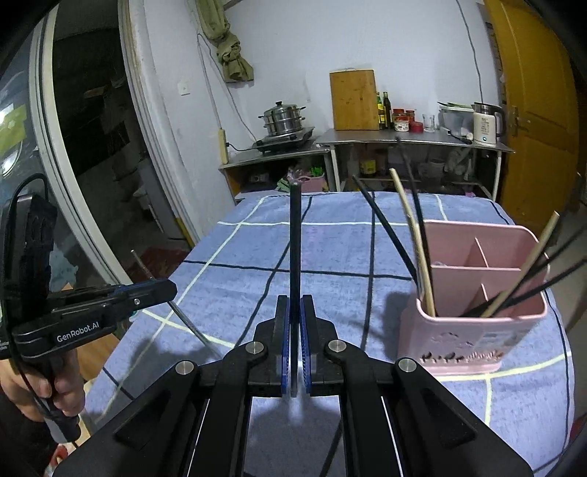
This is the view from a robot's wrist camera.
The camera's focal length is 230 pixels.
### Which one is closer up, the surface at (417, 79) or the pink utensil holder at (473, 330)?
The pink utensil holder at (473, 330) is in front.

### From the camera's point of view, is the surface at (307, 432) more than 40 centimetres away?
No.

### Estimate the distance between the camera and the surface at (285, 123). (Unit: cm)
Roughly 124.0 centimetres.

### The surface at (182, 66) — depth in cm?
About 91.7 centimetres.

### quick check: the surface at (454, 179) or the surface at (456, 291) closer to cam?
That would be the surface at (456, 291).

### How far away does the surface at (294, 173) sit from the point where this was shot in cm?
Estimated at 132.4 centimetres.

### In three-dimensional space, how far apart are the pink utensil holder at (473, 330) and the surface at (417, 79) in cm?
Just about 161.5 centimetres.

